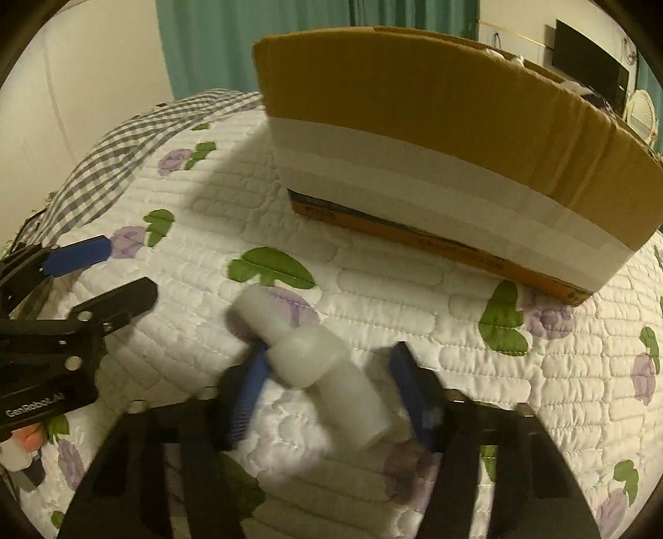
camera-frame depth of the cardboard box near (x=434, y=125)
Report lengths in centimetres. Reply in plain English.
By my estimate, the cardboard box near (x=434, y=125) is 7.5 centimetres from the camera.
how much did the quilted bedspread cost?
The photo can't tell us what the bedspread cost.
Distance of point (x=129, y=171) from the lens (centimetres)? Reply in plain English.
The range from the camera to point (x=129, y=171) is 21.3 centimetres.
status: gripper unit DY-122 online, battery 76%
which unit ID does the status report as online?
DY-122
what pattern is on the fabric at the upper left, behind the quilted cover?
It has a dark and white checked pattern.
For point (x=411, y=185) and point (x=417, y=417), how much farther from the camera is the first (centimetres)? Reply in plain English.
Along the viewing axis, point (x=411, y=185) lies beyond point (x=417, y=417) by 2.4 centimetres.
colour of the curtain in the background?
Teal green
